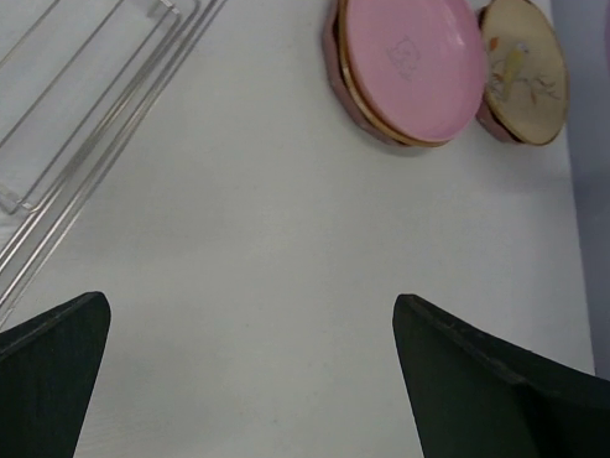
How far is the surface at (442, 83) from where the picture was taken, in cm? Close to 55.6 centimeters.
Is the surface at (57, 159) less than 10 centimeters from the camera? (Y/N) N
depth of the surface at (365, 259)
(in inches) Looks like 19.5 inches.
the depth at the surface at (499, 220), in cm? The surface at (499, 220) sits about 64.0 centimeters away.
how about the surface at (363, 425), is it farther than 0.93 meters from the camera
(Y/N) N
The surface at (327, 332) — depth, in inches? About 18.0 inches from the camera.
